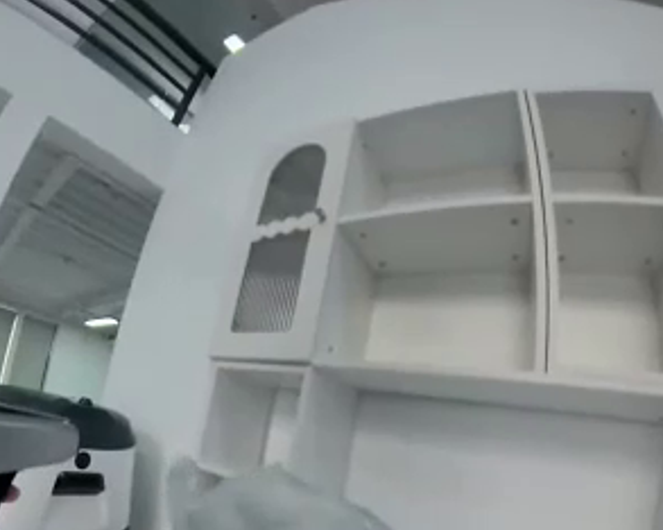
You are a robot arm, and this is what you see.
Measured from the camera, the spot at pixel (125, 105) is 1.88 m away.
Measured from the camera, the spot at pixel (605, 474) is 0.49 m away.
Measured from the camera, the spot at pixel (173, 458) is 0.99 m away.
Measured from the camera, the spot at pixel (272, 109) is 1.72 m away.
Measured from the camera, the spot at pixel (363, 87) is 1.44 m away.
